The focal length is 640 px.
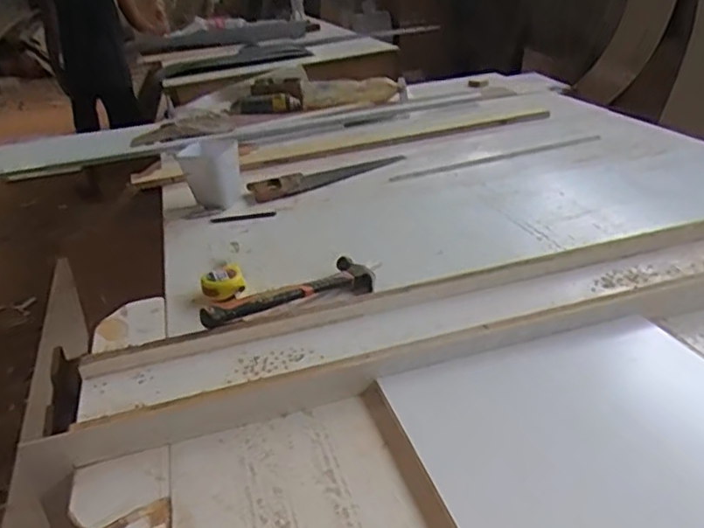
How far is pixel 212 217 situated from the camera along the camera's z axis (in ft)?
4.28

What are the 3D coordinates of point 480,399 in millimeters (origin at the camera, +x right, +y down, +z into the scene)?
(148, 157, 742)

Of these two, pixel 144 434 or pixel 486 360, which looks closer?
pixel 144 434

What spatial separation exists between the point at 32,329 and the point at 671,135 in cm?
231.2

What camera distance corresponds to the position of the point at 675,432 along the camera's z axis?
0.67m

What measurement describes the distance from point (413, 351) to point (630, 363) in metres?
0.25

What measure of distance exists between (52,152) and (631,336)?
2.42m

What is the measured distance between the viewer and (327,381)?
748 millimetres

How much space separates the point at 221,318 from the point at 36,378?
1688 mm

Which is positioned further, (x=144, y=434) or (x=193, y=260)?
(x=193, y=260)

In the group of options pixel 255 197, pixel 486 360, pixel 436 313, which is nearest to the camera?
pixel 486 360

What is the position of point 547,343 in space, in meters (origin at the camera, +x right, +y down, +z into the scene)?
(0.236, 0.096, 0.781)

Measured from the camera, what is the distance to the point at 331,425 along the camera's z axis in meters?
0.72

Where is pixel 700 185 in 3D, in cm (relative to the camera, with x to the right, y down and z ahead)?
(69.8, -15.7, 129.4)

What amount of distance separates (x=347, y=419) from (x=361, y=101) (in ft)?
4.82

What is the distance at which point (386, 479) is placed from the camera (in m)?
0.64

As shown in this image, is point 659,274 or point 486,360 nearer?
point 486,360

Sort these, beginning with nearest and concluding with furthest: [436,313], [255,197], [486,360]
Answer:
1. [486,360]
2. [436,313]
3. [255,197]

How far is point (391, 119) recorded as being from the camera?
1.92 metres

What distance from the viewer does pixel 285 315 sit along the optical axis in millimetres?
901

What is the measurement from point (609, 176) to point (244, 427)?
96.9 cm

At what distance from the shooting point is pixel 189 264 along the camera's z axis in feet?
4.01

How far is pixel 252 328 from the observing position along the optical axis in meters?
0.85
